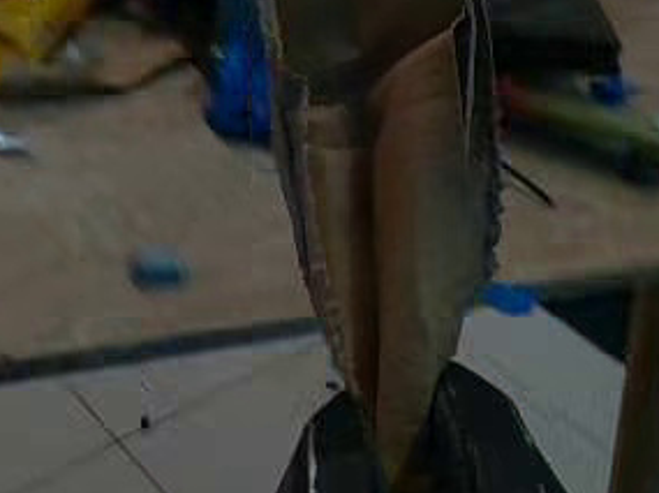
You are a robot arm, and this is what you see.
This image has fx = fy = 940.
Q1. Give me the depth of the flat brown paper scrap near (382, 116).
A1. It's roughly 109 millimeters from the lens.

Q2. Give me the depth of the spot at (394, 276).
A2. It's roughly 100 millimeters from the lens.

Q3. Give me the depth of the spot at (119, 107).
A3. It's roughly 453 millimeters from the lens.

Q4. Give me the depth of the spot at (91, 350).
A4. It's roughly 308 millimeters from the lens.

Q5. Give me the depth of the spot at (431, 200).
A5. It's roughly 103 millimeters from the lens.

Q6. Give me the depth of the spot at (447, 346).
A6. It's roughly 98 millimeters from the lens.

